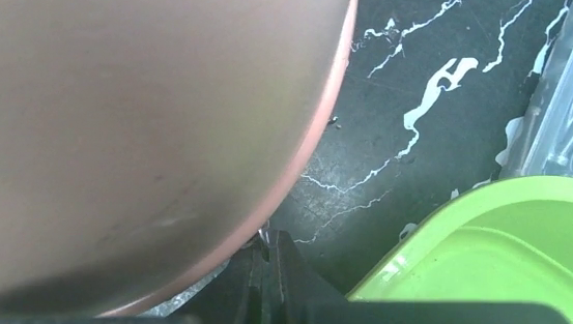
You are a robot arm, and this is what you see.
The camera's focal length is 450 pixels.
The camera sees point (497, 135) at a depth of 0.239 meters.
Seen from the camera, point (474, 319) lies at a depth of 0.034 meters.
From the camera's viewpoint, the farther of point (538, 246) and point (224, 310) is point (538, 246).
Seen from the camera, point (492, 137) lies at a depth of 0.238 meters.
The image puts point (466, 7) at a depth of 0.244 meters.
